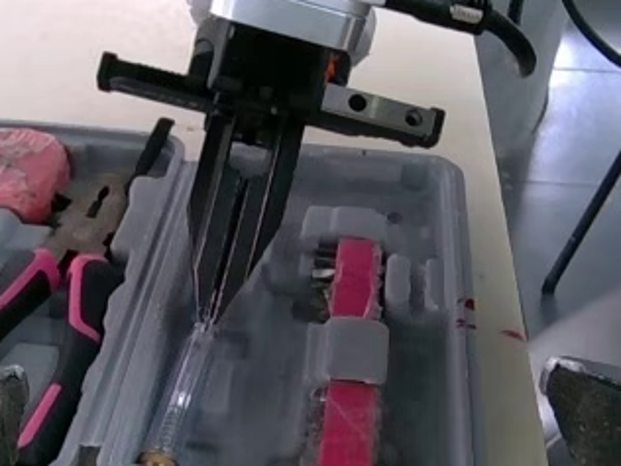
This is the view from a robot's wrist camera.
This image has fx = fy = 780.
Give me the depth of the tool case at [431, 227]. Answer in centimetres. 33.8cm.
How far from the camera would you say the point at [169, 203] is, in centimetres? 32.5cm.
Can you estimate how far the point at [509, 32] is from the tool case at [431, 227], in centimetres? 11.9cm.
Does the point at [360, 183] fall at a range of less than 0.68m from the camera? Yes.
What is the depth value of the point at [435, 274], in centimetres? 30.8cm.
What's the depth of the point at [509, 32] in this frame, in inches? 9.1in.
